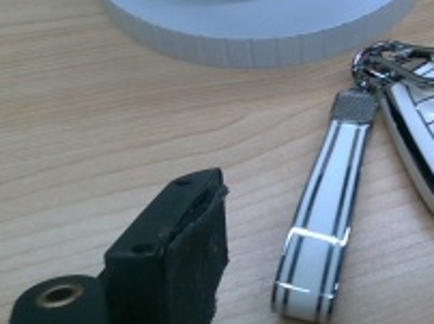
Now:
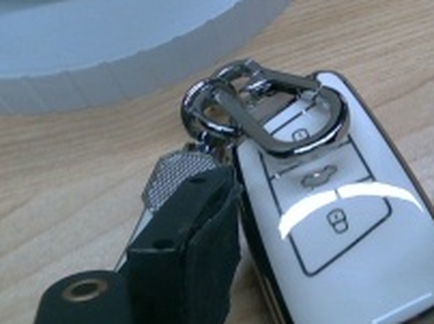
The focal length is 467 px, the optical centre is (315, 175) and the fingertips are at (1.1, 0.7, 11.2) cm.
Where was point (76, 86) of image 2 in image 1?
[276, 50]
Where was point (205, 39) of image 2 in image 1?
[359, 28]
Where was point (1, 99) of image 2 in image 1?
[224, 55]
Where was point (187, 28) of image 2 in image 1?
[351, 18]
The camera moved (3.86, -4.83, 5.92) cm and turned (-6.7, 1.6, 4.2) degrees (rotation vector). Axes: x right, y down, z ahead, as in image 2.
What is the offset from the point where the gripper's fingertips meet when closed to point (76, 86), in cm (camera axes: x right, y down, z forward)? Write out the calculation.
Match in image 1: (276, 50)
Lens distortion: small
With the camera's turn undone = (276, 50) rotated by (6.7, -1.6, -4.2) degrees = (250, -7)
Parallax in x = 250 - 76 = 174 px
Pixels from centre = 250 - 315 = -65 px
Depth = (focal length × move right - pixels from centre × move ahead) / parallax = (467 × 3.86 - (-65) × 5.92) / 174 = (1802.62 - (-384.8)) / 174 = 2187.42 / 174 = 12.6 cm
Right of the camera = (x - centre x) × depth / focal length = (76 - 315) × 12.6 / 467 = -6.4 cm
Down from the camera = (y - centre y) × depth / focal length = (86 - 175) × 12.6 / 467 = -2.4 cm
Offset = (right, down, depth) - fingertips = (-6.4, -2.4, 12.6) - (1.1, 0.7, 11.2) = (-7.5, -3.1, 1.4) cm
Between the fingers? no
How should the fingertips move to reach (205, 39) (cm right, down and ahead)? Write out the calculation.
Match in image 1: (359, 28)
Lens distortion: small
With the camera's turn undone = (359, 28) rotated by (6.7, -1.6, -4.2) degrees = (334, -37)
Parallax in x = 334 - 205 = 129 px
Pixels from centre = 334 - 315 = 19 px
Depth = (focal length × move right - pixels from centre × move ahead) / parallax = (467 × 3.86 - 19 × 5.92) / 129 = (1802.62 - 112.48) / 129 = 1690.14 / 129 = 13.1 cm
Right of the camera = (x - centre x) × depth / focal length = (205 - 315) × 13.1 / 467 = -3.1 cm
Down from the camera = (y - centre y) × depth / focal length = (39 - 175) × 13.1 / 467 = -3.8 cm
Offset = (right, down, depth) - fingertips = (-3.1, -3.8, 13.1) - (1.1, 0.7, 11.2) = (-4.2, -4.5, 1.9) cm
Between the fingers? no
